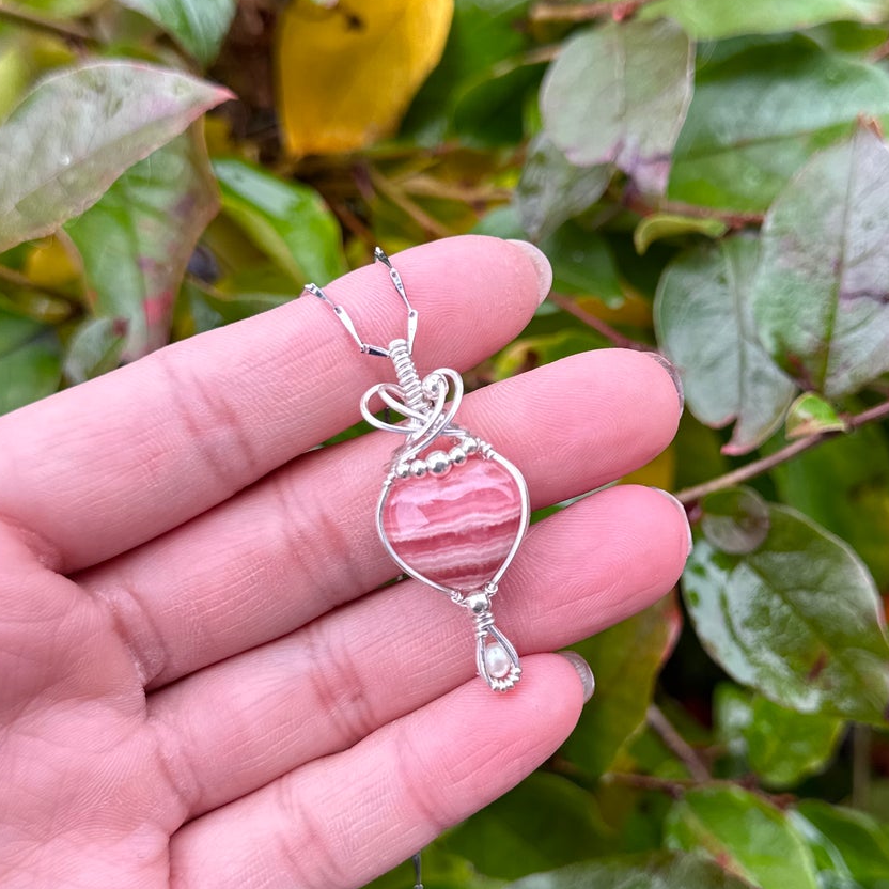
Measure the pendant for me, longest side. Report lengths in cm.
5.6

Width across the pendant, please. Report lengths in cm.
1.8

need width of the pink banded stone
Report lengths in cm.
1.7

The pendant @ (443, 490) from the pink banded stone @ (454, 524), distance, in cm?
0.4

